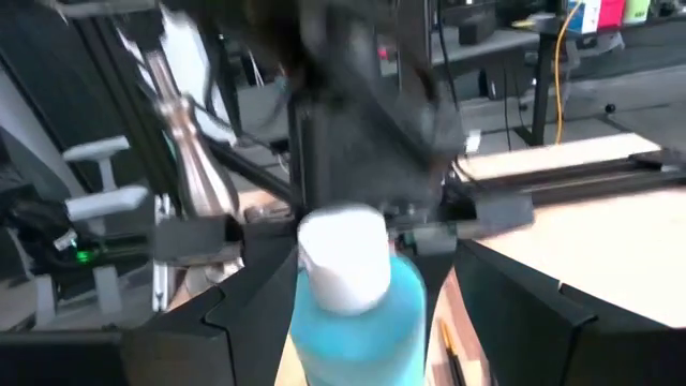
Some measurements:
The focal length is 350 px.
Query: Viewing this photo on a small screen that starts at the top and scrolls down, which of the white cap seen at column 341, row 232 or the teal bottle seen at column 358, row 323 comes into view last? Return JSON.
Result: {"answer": "the teal bottle"}
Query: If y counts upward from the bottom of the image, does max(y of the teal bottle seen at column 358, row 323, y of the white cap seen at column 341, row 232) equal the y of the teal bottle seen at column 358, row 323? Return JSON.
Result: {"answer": "no"}
